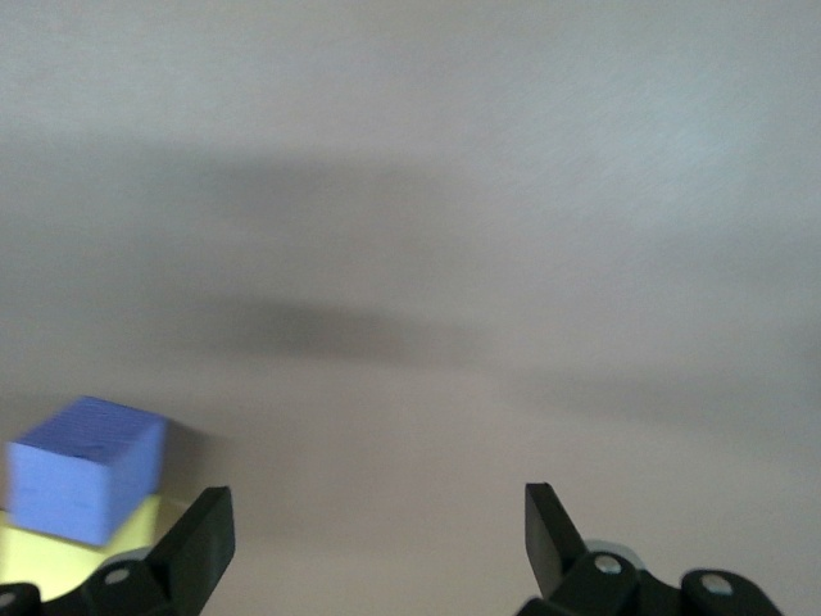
Q: A scanner reads this picture one horizontal line at a time, beginning with the top line. Which of the sky-blue cube at (84,469) or the yellow block at (55,564) does it reach first?
A: the sky-blue cube
Q: If you had to point to where the sky-blue cube at (84,469) isn't, would you point left or right of centre?
A: right
